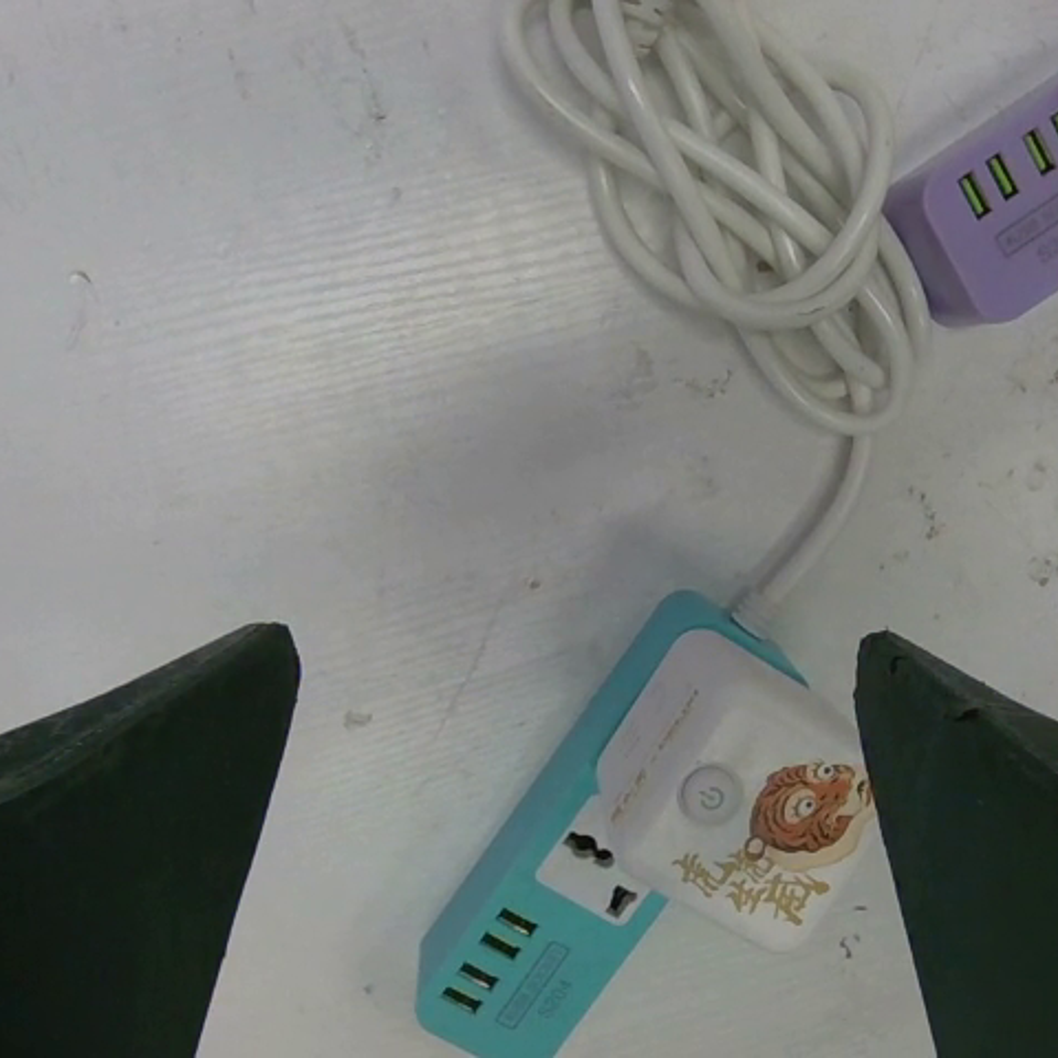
**Question:** Scanning the photo from right to left, which object comes up first: the white adapter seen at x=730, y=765 or the teal power strip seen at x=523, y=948?
A) the white adapter B) the teal power strip
**Answer:** A)

**Question:** In this photo, which way should my eyes move to go from the teal power strip to the white adapter, right or left?
A) left B) right
**Answer:** B)

